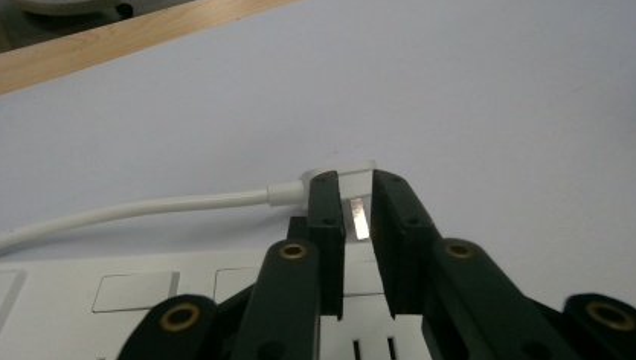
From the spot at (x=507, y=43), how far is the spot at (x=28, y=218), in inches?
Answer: Roughly 14.4 in in a straight line.
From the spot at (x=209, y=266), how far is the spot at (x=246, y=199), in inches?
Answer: Roughly 1.4 in in a straight line.
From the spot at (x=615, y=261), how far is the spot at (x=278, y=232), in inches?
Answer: Roughly 6.8 in in a straight line.
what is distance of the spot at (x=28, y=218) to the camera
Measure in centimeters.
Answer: Around 16.8 cm.
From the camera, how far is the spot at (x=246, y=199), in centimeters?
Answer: About 15.3 cm.
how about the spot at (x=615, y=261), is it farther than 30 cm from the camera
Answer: Nope
